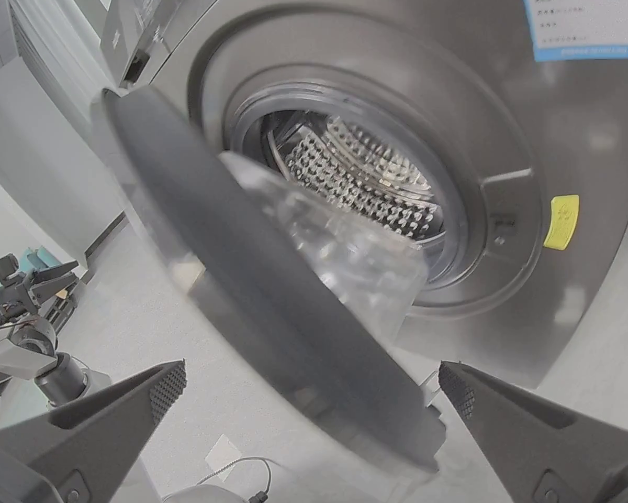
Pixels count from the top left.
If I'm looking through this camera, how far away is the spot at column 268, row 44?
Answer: Approx. 6.9 inches
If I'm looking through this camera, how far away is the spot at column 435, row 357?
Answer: Approx. 20.3 inches
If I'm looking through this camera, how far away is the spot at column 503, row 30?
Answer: Approx. 3.6 inches
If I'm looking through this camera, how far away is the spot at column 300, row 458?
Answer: Approx. 22.3 inches
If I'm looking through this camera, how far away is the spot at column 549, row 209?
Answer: Approx. 6.1 inches
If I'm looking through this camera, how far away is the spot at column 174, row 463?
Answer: Approx. 26.8 inches
